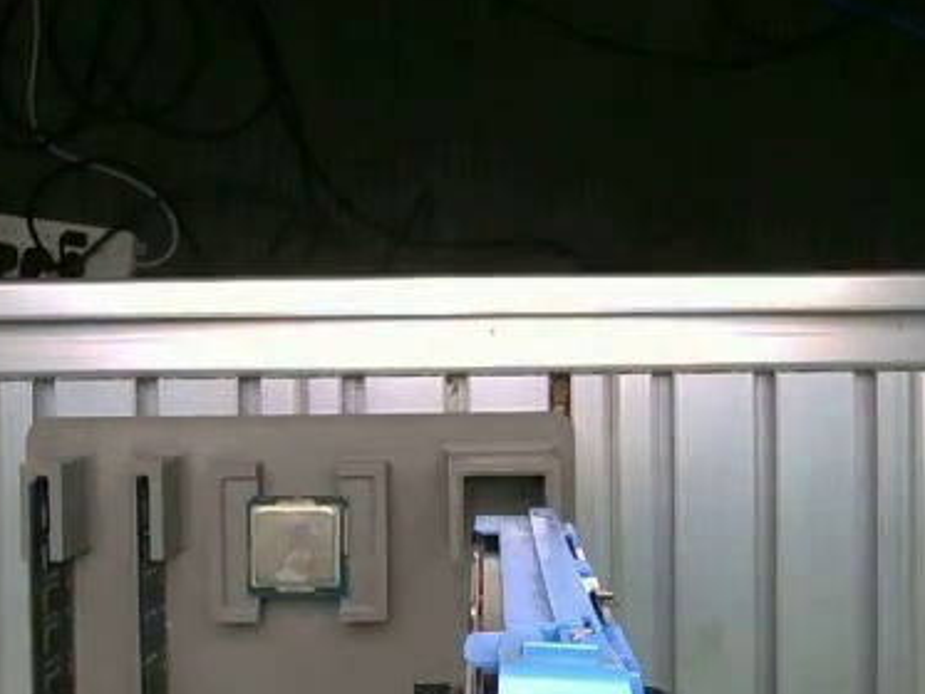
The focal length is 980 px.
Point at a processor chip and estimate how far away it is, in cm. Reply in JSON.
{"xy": [298, 534], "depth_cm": 35.8}
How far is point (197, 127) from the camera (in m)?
1.22
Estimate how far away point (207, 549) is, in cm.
36.7
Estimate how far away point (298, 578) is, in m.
0.36
